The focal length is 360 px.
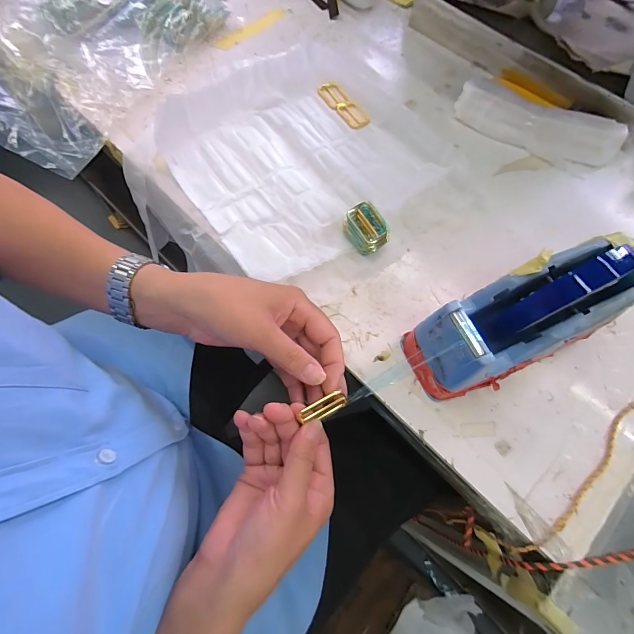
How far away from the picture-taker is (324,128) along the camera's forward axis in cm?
46.1

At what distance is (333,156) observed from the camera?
0.445 metres

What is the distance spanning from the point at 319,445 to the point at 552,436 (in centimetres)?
22.0

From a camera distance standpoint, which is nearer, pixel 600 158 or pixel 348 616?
pixel 600 158

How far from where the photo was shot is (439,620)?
23.76 inches

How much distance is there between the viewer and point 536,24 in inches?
19.22

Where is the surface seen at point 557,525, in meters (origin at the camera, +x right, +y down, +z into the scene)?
(0.205, 0.177, 0.306)

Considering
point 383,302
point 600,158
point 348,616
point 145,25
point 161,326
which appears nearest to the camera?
point 161,326

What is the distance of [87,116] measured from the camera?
45.0cm

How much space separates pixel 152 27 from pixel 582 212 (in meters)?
0.617

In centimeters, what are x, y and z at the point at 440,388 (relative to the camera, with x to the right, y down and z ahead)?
(11.2, 6.5, 32.5)

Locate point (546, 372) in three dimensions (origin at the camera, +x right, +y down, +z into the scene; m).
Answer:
(0.230, 0.055, 0.359)

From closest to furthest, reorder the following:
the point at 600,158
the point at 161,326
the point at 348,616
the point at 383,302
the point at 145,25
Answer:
the point at 161,326 → the point at 383,302 → the point at 600,158 → the point at 145,25 → the point at 348,616

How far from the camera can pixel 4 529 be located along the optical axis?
0.178m

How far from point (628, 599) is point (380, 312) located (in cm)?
30.8

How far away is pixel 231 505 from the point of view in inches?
11.15

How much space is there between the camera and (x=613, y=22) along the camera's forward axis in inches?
22.01

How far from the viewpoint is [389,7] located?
0.586m

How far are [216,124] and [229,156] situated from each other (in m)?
0.057

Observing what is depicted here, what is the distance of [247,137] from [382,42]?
0.292 meters

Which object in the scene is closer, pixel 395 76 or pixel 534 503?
pixel 534 503

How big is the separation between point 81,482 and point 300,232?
0.968 feet
